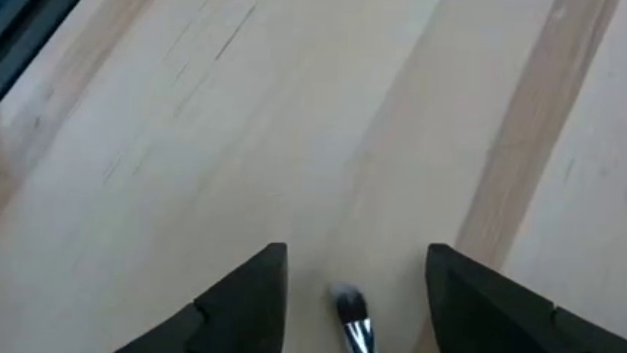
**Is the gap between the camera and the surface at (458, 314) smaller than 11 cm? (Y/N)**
Y

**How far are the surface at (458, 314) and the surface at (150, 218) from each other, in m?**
0.062 m

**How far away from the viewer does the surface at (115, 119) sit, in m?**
0.103 m

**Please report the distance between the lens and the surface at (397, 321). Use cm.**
8.4 cm

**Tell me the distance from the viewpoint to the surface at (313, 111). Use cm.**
9.7 cm

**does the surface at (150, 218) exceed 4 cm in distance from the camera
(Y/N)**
Y

